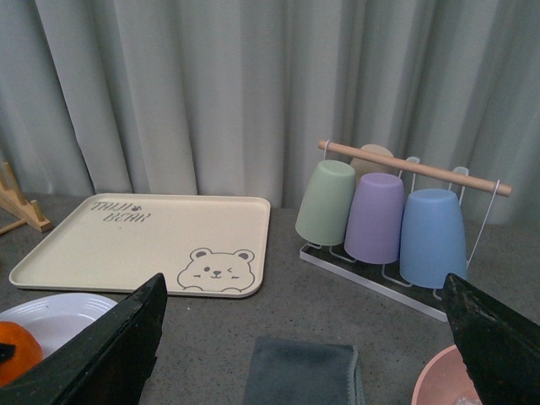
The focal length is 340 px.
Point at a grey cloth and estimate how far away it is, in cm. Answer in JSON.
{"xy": [291, 371], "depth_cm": 36.6}
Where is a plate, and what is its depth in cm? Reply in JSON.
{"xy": [55, 318], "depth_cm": 41.7}
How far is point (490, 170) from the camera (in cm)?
64.0
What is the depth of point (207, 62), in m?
0.564
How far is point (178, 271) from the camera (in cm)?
51.7
